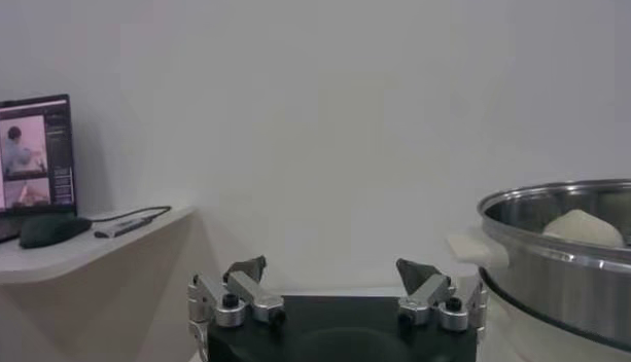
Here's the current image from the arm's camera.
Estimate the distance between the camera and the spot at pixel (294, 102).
67.4 cm
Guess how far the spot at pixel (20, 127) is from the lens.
72.3 cm
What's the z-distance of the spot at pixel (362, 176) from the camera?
67.2 cm
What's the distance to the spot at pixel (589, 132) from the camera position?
59.3 cm
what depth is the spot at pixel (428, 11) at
61.8 cm
